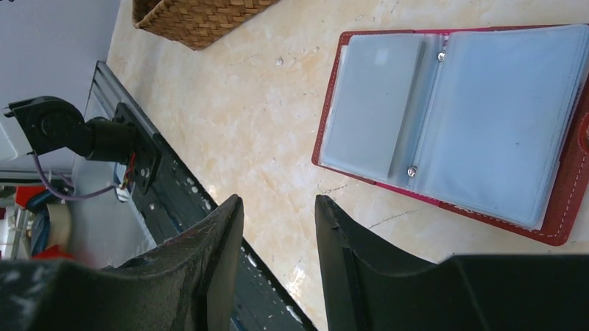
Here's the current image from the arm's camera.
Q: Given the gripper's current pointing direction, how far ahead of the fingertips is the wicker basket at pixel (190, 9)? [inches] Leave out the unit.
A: 8.9
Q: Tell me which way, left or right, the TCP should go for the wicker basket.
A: left
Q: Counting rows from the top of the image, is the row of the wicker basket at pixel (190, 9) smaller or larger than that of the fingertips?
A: smaller
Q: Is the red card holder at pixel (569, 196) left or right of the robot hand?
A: right
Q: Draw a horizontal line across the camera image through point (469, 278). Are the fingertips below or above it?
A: above
